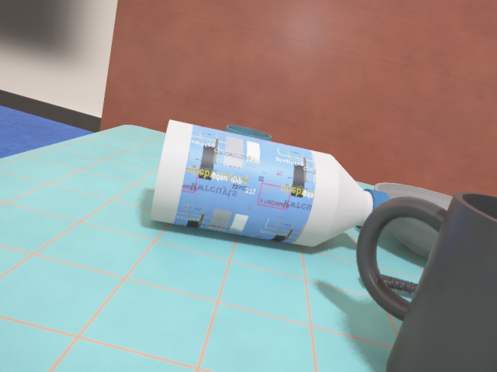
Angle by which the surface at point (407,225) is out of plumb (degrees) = 28
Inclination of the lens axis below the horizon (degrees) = 15
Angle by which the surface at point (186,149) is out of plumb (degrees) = 42
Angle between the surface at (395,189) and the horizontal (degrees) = 73
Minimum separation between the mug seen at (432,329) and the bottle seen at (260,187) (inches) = 1.9
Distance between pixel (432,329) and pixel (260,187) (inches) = 4.9
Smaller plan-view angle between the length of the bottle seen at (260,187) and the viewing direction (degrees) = 78
